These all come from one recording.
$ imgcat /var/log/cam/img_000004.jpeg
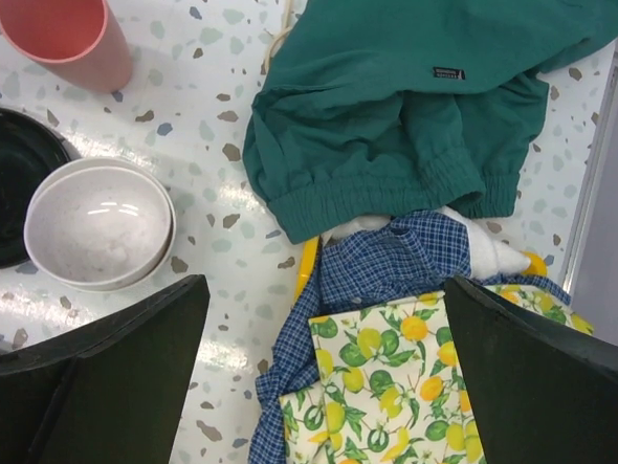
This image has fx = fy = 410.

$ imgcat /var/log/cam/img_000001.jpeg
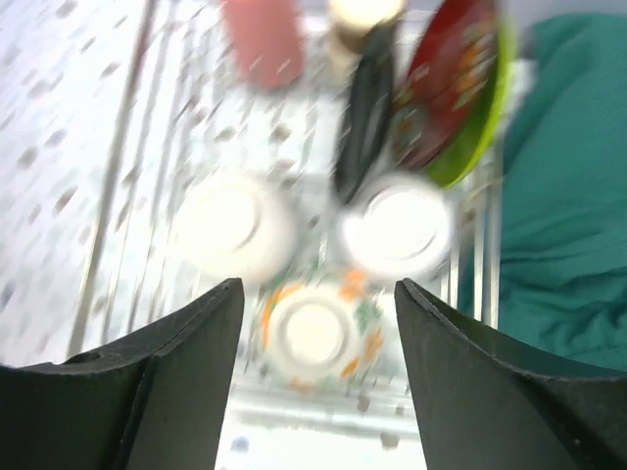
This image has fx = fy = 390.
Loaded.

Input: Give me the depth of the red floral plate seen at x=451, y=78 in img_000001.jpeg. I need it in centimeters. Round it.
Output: About 32cm
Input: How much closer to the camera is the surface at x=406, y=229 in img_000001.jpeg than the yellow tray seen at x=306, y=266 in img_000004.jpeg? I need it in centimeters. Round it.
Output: 6cm
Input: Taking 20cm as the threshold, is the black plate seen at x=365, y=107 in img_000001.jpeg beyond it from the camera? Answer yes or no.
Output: Yes
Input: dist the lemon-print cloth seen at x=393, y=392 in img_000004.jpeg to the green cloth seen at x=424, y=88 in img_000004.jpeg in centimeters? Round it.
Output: About 27cm
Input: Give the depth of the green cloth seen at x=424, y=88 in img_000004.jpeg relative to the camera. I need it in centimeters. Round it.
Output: About 36cm
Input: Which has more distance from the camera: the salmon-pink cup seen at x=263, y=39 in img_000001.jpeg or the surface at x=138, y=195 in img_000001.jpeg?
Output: The surface at x=138, y=195 in img_000001.jpeg
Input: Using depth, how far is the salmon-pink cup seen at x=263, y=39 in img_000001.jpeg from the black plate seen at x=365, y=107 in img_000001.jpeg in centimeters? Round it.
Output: About 11cm
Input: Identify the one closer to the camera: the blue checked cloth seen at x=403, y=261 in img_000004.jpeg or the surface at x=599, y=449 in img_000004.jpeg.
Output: The surface at x=599, y=449 in img_000004.jpeg
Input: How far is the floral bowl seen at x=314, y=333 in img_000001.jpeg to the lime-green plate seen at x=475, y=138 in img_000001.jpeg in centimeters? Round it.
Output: About 19cm
